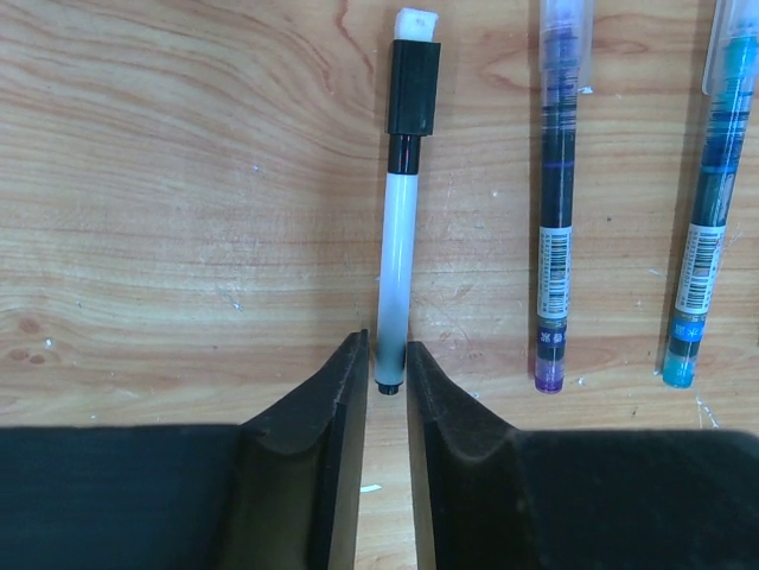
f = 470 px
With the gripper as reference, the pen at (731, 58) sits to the right.
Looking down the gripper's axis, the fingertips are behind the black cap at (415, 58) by 0.043 meters.
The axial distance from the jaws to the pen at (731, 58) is 0.051 meters.
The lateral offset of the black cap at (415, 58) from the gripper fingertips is 0.007 meters right.
